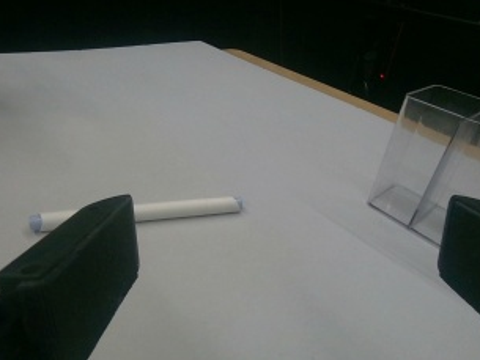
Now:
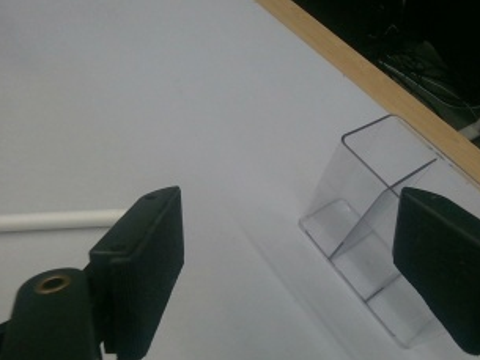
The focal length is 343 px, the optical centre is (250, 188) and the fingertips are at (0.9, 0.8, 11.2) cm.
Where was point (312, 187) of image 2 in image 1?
[369, 179]
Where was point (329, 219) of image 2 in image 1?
[394, 199]
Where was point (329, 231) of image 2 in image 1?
[398, 208]
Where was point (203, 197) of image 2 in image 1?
[273, 191]
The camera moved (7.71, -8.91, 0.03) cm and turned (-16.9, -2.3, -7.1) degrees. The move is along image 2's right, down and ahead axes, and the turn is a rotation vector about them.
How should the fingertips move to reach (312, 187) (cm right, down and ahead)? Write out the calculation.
Match in image 1: (369, 179)
Lens distortion: small
Corrected for the turn = (369, 179) rotated by (16.9, 2.3, 7.1) degrees = (397, 90)
Disparity in y = 90 - 187 = -97 px
Pixels from centre = 90 - 188 = -98 px
Depth = (focal length · move down - pixels from centre · move ahead) / disparity = (343 · (-8.91) - (-98) · 0.03) / (-97) = (-3056.13 - (-2.94)) / (-97) = -3053.19 / (-97) = 31.5 cm
Right of the camera = (x - centre x) · depth / focal length = (312 - 250) · 31.5 / 343 = 5.7 cm
Down from the camera = (y - centre y) · depth / focal length = (187 - 188) · 31.5 / 343 = -0.1 cm
From the fingertips = (right, down, depth) - fingertips = (5.7, -0.1, 31.5) - (0.9, 0.8, 11.2) = (4.8, -0.9, 20.3) cm
Is that point where the fingertips would close? no
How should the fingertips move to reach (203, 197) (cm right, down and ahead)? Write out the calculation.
Match in image 1: (273, 191)
Lens distortion: small
Corrected for the turn = (273, 191) rotated by (16.9, 2.3, 7.1) degrees = (294, 91)
Disparity in y = 91 - 197 = -106 px
Pixels from centre = 91 - 188 = -97 px
Depth = (focal length · move down - pixels from centre · move ahead) / disparity = (343 · (-8.91) - (-97) · 0.03) / (-106) = (-3056.13 - (-2.91)) / (-106) = -3053.22 / (-106) = 28.8 cm
Right of the camera = (x - centre x) · depth / focal length = (203 - 250) · 28.8 / 343 = -3.9 cm
Down from the camera = (y - centre y) · depth / focal length = (197 - 188) · 28.8 / 343 = 0.8 cm
From the fingertips = (right, down, depth) - fingertips = (-3.9, 0.8, 28.8) - (0.9, 0.8, 11.2) = (-4.8, 0.0, 17.6) cm
Is that point where the fingertips would close? no
